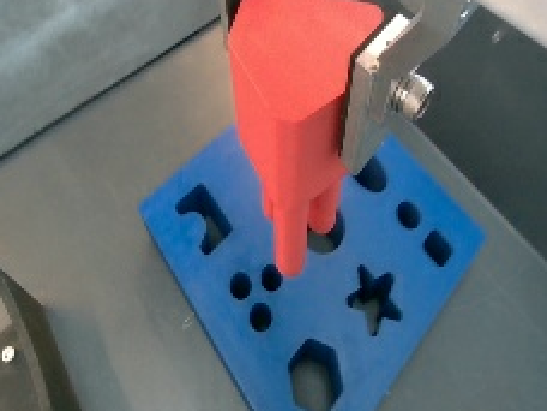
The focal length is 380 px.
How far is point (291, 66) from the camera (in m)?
0.123
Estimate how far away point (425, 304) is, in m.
0.311
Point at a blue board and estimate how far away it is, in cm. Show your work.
Position in the image: (313, 356)
Opposite edges: (218, 351), (424, 171)
Span in the image = sqrt((424 - 218)^2 + (351 - 171)^2) = 274 px
True span: about 22.8 cm
Depth = focal length * true span / span in the image = 380 * 22.8 / 274 = 31.6 cm
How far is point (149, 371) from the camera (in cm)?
32.8
